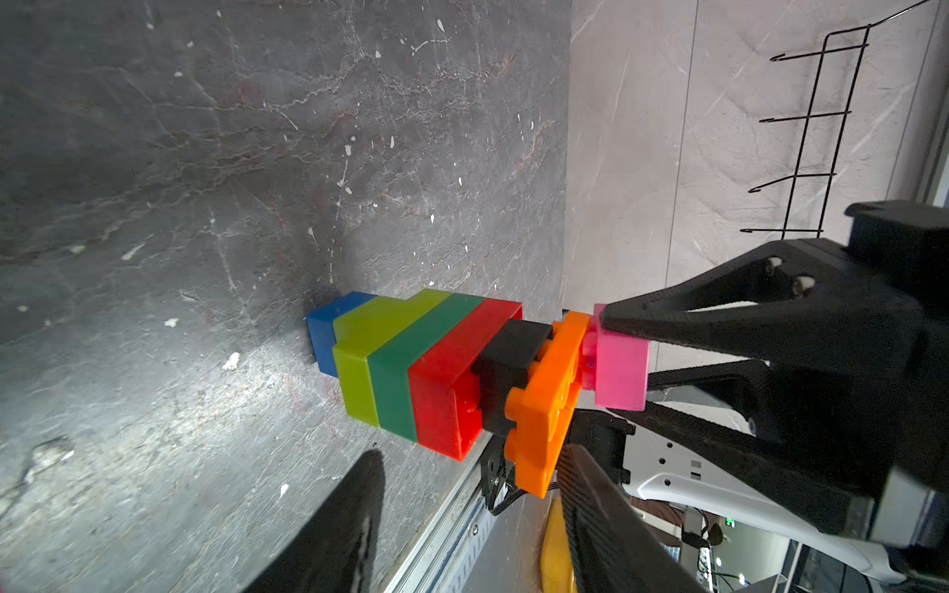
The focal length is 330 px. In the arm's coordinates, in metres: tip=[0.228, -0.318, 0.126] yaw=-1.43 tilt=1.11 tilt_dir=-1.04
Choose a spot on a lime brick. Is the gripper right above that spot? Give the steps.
Lime brick: pixel (360, 360)
Spot straight below the gripper: (251, 391)
Gap right in the image ~ 0.009 m
Gap up in the image ~ 0.020 m
Image right, in the arm's axes = (cos(yaw), sin(yaw)) = (cos(-1.43), sin(-1.43)) = (0.140, -0.990)
Image up, in the arm's axes = (-sin(yaw), cos(yaw)) = (0.990, 0.140)
Move = gap right * image right + gap up * image up = 0.009 * (0.140, -0.990) + 0.020 * (0.990, 0.140) = (0.021, -0.006) m
Target = tip + move = (0.228, -0.318) + (0.021, -0.006) = (0.249, -0.324) m
Distance to move = sqrt(0.021**2 + (-0.006)**2) = 0.022 m
Lined up (within 0.02 m)? 0.022 >= 0.02, so no
